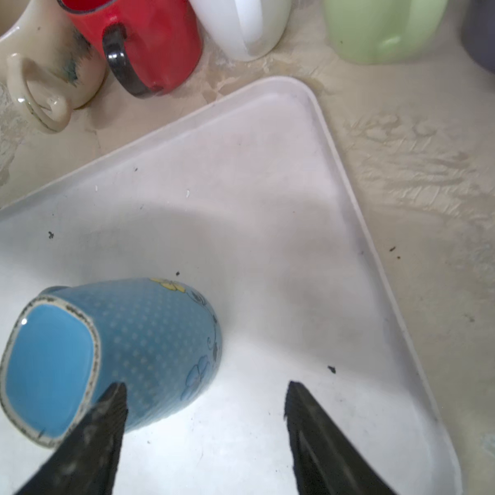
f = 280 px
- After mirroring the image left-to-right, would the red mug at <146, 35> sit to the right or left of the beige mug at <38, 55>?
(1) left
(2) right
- 1
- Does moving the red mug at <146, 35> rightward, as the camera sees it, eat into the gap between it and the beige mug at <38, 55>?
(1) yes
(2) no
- 2
